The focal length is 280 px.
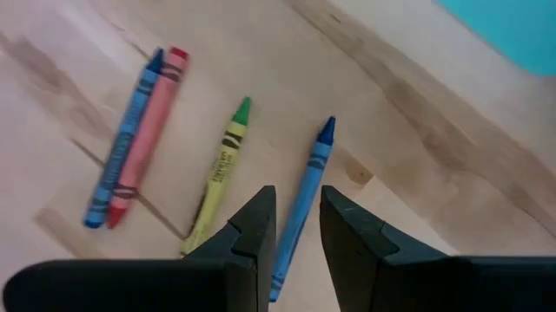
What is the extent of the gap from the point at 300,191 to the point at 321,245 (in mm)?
29

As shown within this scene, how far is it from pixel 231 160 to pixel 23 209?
0.108 meters

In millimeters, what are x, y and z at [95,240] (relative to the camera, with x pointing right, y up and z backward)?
(-90, -44, -141)

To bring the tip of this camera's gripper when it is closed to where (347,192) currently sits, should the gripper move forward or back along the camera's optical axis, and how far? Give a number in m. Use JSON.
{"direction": "forward", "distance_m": 0.028}

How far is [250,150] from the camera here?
0.138m

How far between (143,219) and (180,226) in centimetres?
1.9

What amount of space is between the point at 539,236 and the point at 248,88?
159mm

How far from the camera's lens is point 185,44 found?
137 mm

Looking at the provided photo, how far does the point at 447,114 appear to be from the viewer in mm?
136

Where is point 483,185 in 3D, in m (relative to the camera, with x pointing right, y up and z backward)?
(0.101, -0.016, -0.136)

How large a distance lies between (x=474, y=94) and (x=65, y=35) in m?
0.202

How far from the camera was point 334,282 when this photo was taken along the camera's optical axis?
0.089 metres

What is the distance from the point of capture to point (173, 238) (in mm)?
140

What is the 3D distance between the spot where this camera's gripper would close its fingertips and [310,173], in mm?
26

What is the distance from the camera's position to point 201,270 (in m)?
0.034

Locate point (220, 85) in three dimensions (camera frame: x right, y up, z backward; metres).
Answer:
(-0.027, 0.033, -0.137)

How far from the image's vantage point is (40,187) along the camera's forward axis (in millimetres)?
140

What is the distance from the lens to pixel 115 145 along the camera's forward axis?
134 millimetres

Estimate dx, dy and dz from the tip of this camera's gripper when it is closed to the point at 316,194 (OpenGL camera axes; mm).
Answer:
(9, -1, -29)

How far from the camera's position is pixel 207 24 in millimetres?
137

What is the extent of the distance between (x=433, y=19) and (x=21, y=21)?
0.201 meters

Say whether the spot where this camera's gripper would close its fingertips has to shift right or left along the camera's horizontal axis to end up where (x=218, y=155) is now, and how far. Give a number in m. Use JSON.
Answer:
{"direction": "left", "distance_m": 0.038}
